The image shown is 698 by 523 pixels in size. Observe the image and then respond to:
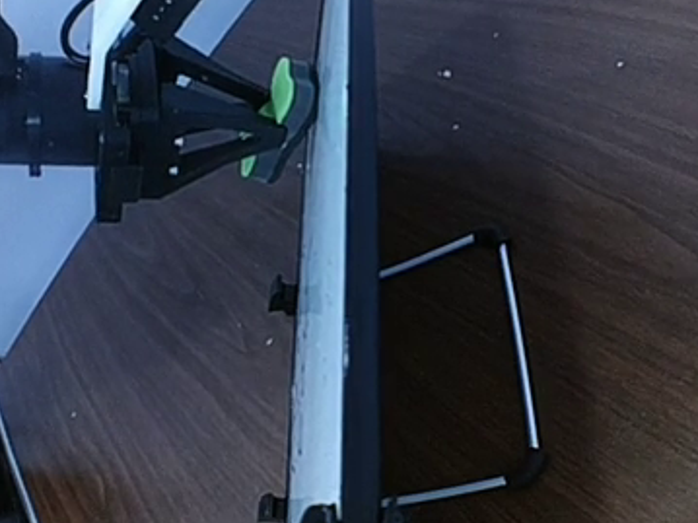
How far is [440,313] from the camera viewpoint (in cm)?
39.8

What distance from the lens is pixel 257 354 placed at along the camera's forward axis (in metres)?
0.475

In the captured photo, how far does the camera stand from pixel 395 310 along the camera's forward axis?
1.380ft

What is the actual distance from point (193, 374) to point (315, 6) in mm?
397

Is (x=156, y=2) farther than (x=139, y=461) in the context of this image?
No

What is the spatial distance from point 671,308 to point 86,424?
495 mm

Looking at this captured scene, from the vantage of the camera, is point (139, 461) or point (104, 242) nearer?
point (139, 461)

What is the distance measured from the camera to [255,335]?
48.6 cm

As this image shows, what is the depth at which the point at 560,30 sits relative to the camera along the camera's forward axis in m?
0.438

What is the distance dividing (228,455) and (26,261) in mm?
468

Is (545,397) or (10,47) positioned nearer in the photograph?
(10,47)

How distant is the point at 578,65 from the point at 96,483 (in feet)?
1.654

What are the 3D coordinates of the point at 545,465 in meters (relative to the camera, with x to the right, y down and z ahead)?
(0.099, 0.106, 0.317)

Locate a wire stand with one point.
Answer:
[520, 350]

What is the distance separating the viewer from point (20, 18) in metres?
0.639

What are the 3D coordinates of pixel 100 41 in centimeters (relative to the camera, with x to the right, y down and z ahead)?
(-11.5, -9.9, 27.6)

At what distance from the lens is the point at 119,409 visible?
546mm

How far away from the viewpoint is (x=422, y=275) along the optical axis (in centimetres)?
41.9
